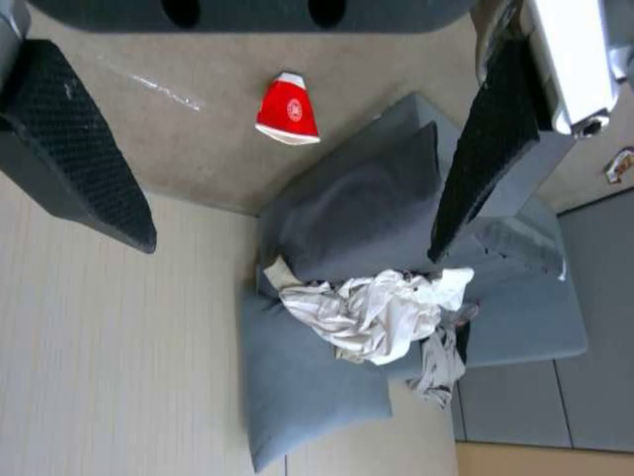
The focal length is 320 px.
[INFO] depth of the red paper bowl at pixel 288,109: 0.70 m
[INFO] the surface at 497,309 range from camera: 1.69 m
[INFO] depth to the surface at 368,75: 0.75 m
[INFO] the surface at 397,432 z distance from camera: 1.61 m
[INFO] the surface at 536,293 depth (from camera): 1.59 m
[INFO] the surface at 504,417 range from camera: 1.75 m
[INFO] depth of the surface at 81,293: 0.89 m
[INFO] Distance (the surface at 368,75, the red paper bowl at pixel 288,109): 0.20 m
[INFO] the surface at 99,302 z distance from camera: 0.91 m
